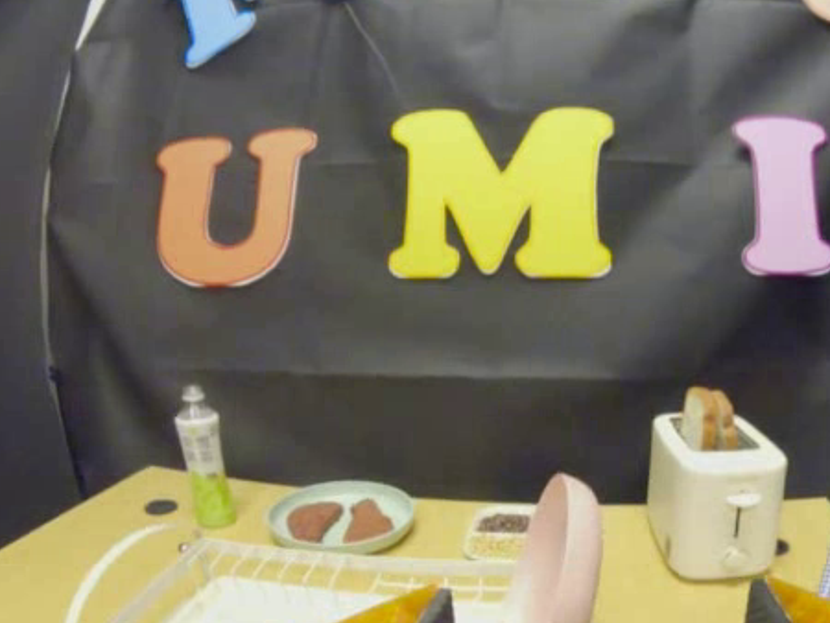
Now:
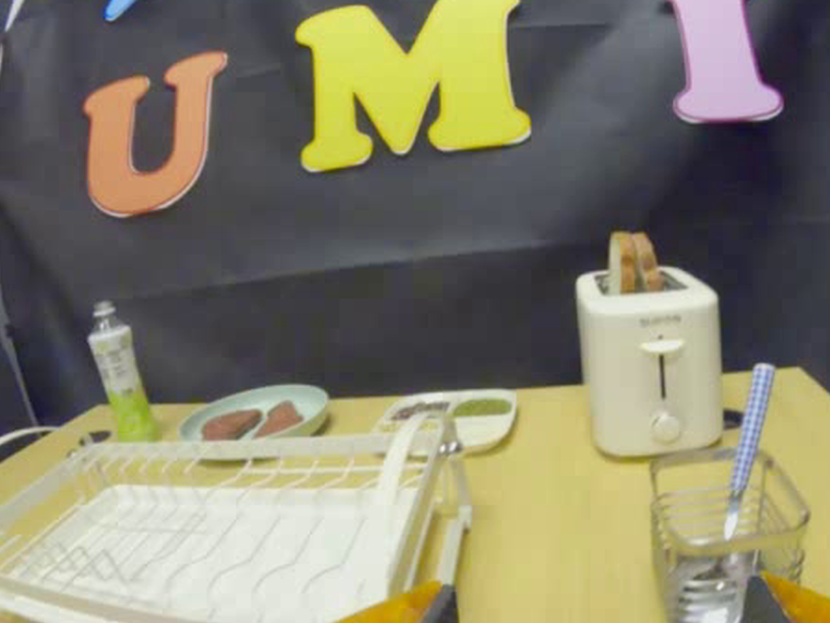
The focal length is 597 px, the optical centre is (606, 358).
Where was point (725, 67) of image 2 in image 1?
[791, 220]
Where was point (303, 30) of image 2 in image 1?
[399, 127]
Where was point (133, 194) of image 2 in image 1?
[208, 265]
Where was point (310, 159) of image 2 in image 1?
[398, 265]
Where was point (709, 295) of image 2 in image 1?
[779, 456]
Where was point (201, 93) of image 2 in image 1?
[287, 172]
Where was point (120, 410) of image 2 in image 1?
[200, 488]
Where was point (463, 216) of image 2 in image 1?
[542, 341]
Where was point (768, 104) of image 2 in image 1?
[824, 260]
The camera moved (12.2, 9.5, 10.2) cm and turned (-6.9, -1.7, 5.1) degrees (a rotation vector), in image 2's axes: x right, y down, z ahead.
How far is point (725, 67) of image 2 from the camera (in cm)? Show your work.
Match in image 1: (791, 220)
Lens distortion: too large to triangulate
Estimated depth ≈ 75.0 cm
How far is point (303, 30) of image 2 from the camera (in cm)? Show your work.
Match in image 1: (399, 127)
Lens distortion: too large to triangulate
Estimated depth ≈ 68.7 cm
